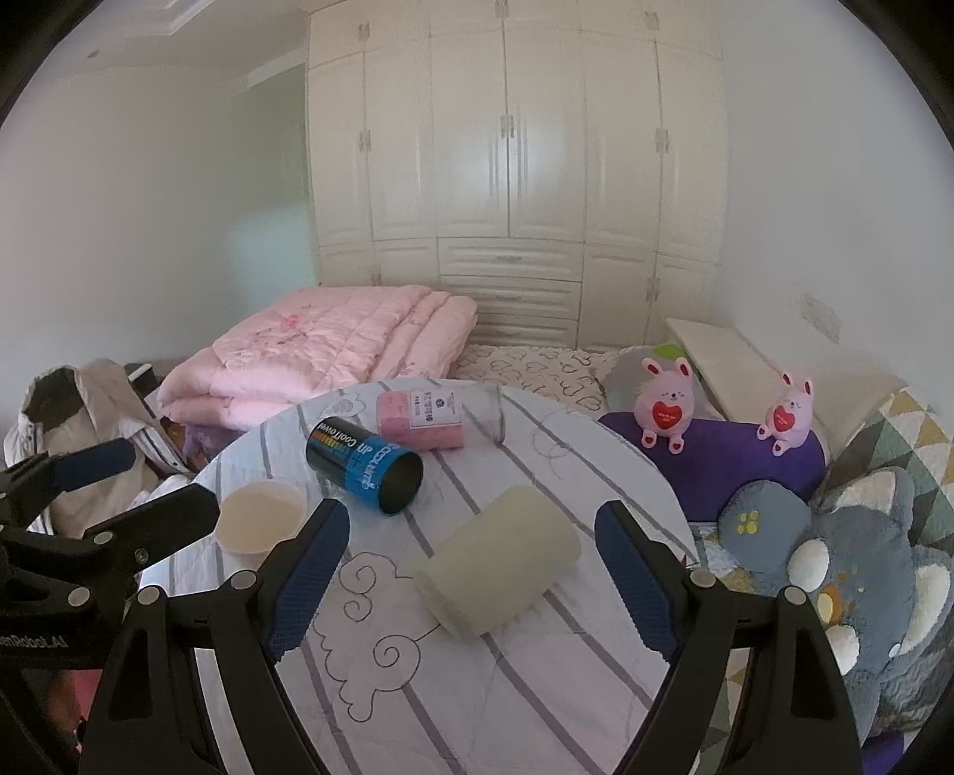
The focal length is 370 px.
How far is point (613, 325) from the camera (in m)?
1.87
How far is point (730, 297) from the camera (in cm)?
143.3
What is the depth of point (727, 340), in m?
1.29
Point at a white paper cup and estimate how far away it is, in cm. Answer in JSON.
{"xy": [260, 515], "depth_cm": 21.3}
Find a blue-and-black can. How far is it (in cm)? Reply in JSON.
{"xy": [375, 469], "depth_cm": 30.3}
